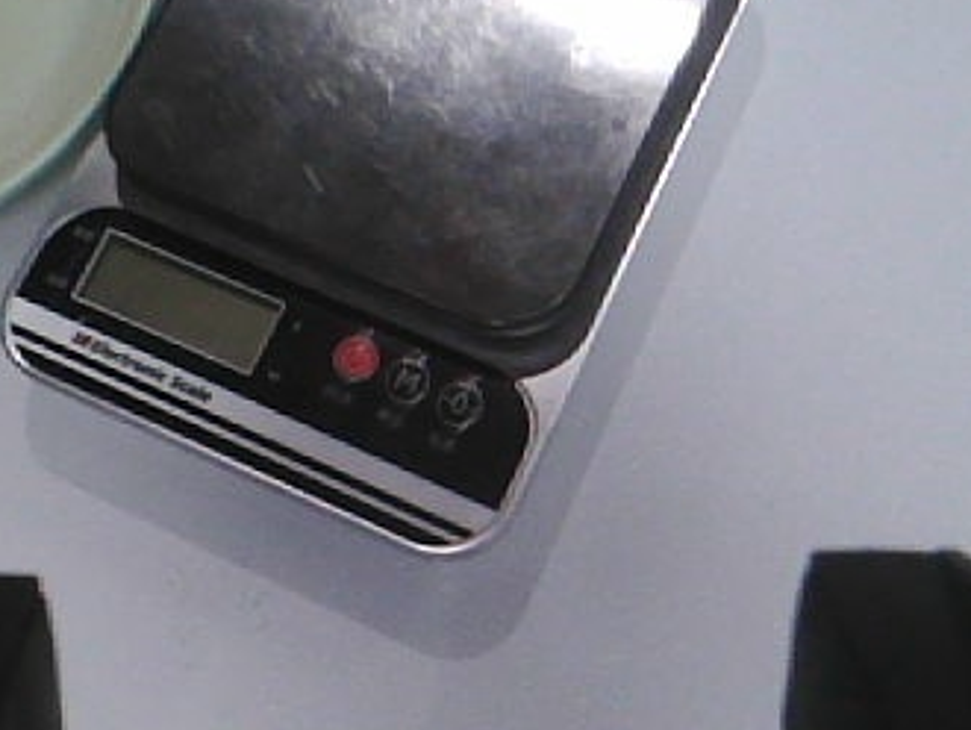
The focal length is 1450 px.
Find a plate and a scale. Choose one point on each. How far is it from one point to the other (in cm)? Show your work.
Plate: at (7, 60), depth ~ 43.2 cm
Scale: at (407, 95), depth ~ 37.9 cm
Gap in the image plane ~ 12.0 cm
Depth gap = 43.2 - 37.9 = 5.3 cm
Distance = sqrt(gap in the image plane**2 + depth gap**2) = sqrt(12.0**2 + 5.3**2) = 13.1 cm
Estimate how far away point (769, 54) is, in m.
0.415
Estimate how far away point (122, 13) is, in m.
0.424
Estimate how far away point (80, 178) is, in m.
0.397
